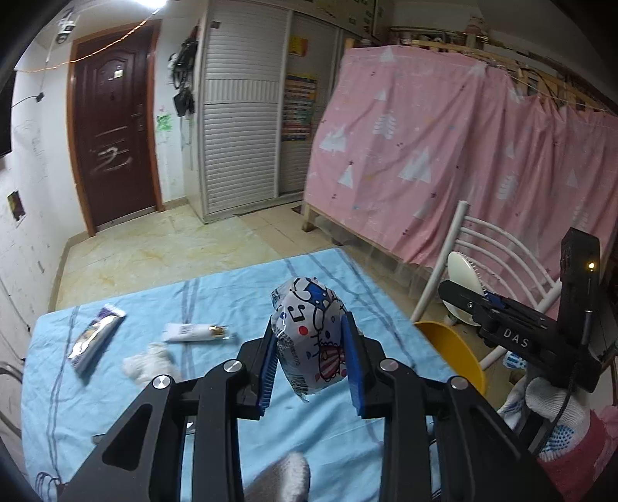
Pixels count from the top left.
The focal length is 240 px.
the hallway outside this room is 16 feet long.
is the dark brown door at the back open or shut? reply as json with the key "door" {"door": "shut"}
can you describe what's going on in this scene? a black two-fingered gripper is holding a crumpled cartoon-print wrapper over a table covered in blue cloth, with a few small items lying on it. on the right, a gloved hand holds another black device marked "das". the room behind has a pink curtain, a wardrobe and a brown door.
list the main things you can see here there's a table with a blue cloth, a shiny packet, a white tube, a crumpled white thing, a cartoon-print wrapper, a white metal chair, a pink curtain, a wardrobe and a brown door.
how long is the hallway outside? the hallway outside is 16 feet long.
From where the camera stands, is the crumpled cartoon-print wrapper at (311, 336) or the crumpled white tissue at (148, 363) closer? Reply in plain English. The nearer to the camera, of the crumpled cartoon-print wrapper at (311, 336) and the crumpled white tissue at (148, 363), is the crumpled cartoon-print wrapper.
